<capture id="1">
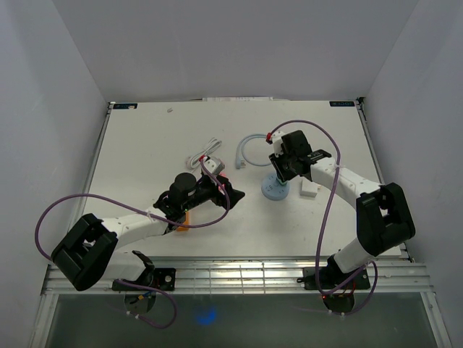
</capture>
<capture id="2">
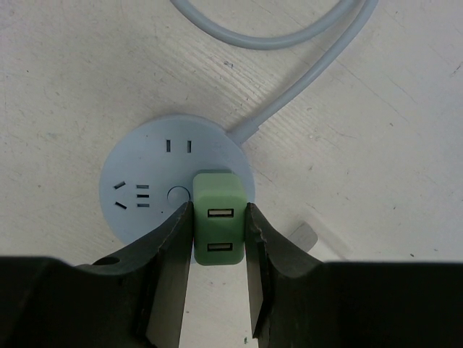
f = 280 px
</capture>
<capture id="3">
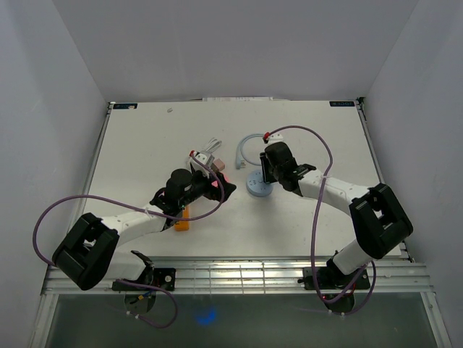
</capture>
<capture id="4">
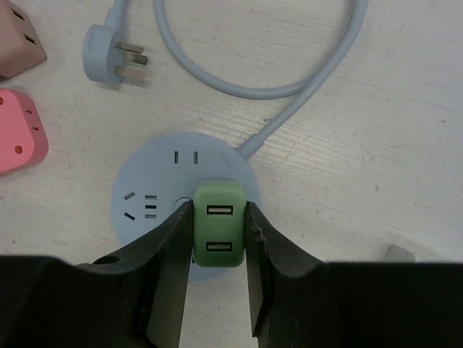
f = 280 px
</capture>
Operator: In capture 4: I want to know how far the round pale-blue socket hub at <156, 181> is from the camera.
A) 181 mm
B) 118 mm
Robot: A
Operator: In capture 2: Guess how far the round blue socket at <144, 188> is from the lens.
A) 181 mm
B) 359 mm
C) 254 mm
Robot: A
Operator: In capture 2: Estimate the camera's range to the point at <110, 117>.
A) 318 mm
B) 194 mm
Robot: B
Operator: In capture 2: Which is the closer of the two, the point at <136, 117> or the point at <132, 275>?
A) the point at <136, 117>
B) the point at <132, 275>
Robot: B
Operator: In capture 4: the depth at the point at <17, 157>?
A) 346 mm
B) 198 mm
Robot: B
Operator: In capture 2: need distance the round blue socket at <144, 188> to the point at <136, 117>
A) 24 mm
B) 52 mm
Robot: B
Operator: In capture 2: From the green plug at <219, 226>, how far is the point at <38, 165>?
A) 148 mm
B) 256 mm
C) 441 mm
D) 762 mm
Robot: A
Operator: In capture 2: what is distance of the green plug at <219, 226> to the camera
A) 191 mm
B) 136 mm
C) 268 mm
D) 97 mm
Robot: B
